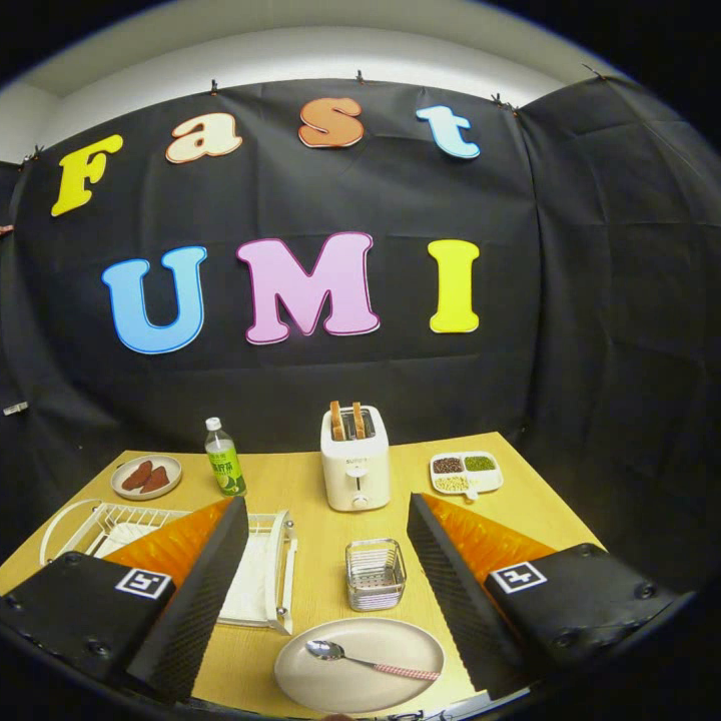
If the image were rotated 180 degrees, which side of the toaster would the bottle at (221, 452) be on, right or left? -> Right
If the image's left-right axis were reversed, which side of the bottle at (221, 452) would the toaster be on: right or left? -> Left
